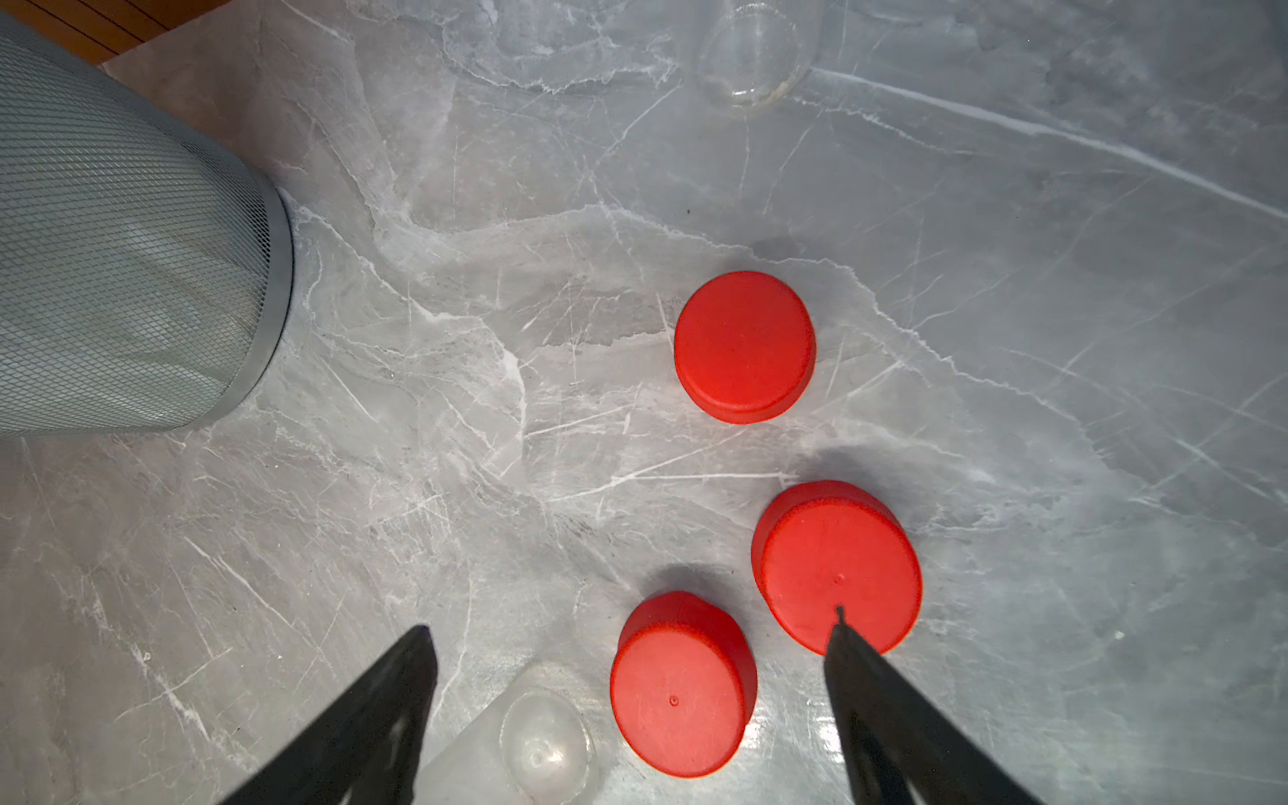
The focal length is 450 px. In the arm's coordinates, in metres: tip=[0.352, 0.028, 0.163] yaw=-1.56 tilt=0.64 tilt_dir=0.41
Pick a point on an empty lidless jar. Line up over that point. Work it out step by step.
Empty lidless jar: pixel (548, 742)
Where the gripper would land: (711, 530)
Gap right in the image ≈ -0.093 m
Gap up in the image ≈ -0.113 m
Image right, in the arm's axes = (cos(yaw), sin(yaw)) = (cos(-1.56), sin(-1.56)) = (0.011, -1.000)
Image up, in the arm's axes = (-sin(yaw), cos(yaw)) = (1.000, 0.011)
Move = gap right × image right + gap up × image up = -0.093 × (0.011, -1.000) + (-0.113) × (1.000, 0.011) = (-0.114, 0.092) m
Target = tip + move = (0.352, 0.028) + (-0.114, 0.092) = (0.238, 0.120) m
Length of the move = √((-0.114)² + 0.092²) = 0.146 m
Lined up before moving (within 0.02 m)? 0.146 ≥ 0.02, so no
